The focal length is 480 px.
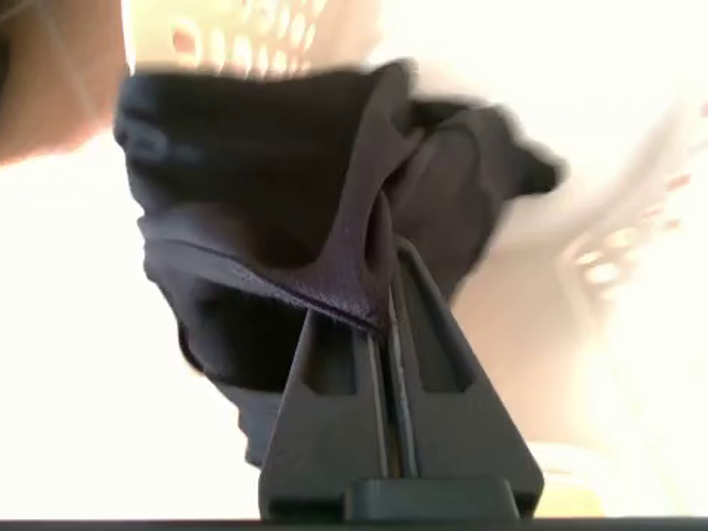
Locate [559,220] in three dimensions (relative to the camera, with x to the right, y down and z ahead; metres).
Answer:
(0.200, -0.044, 0.473)

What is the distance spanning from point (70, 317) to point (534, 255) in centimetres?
57.8

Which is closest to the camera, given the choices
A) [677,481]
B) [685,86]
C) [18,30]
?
[677,481]

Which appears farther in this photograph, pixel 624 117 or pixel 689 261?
pixel 624 117

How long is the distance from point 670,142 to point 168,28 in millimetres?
417

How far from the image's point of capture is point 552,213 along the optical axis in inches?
18.72

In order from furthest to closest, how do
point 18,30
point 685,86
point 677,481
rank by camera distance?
point 18,30 > point 685,86 > point 677,481

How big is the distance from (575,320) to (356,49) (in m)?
0.311

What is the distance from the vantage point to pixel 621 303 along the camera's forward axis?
1.203 feet

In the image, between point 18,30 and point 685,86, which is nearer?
point 685,86

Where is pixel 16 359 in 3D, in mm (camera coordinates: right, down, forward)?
(-472, 132, 644)

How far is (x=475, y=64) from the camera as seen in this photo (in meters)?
0.456

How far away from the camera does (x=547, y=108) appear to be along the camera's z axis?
1.505ft

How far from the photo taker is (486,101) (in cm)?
46.5

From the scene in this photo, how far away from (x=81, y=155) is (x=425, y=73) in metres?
0.410

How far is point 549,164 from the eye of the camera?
1.508 feet

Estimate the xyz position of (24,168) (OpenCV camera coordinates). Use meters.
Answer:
(-0.412, -0.121, 0.576)

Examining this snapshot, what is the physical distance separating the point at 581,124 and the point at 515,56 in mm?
89

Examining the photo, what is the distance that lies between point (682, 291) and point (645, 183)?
0.459ft

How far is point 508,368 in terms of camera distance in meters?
0.334

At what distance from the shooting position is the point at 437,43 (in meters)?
0.454

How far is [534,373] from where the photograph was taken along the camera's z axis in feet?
1.064

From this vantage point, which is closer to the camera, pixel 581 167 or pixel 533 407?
pixel 533 407
